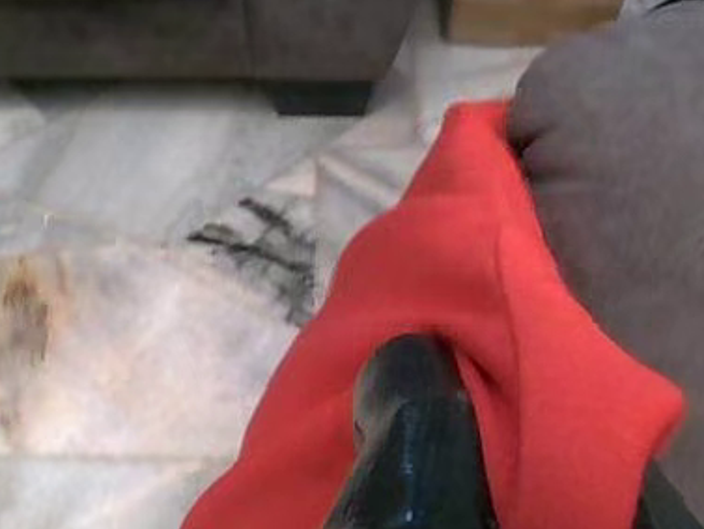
<question>How far away from the viewer does point 17,346 sit? Roughly is fine.</question>
<answer>84 cm</answer>
<question>Which is the far one, point 4,40 or point 505,326?</question>
<answer>point 4,40</answer>
<question>How far from point 241,217 is point 505,326? Roughly is fine.</question>
<answer>87 cm</answer>
<question>How long would a straight line from point 21,148 to point 98,4 be? Roughly is fine.</question>
<answer>25 cm</answer>
<question>What's the camera's distance to point 241,217? Roughly is fine.</question>
<answer>94 cm</answer>
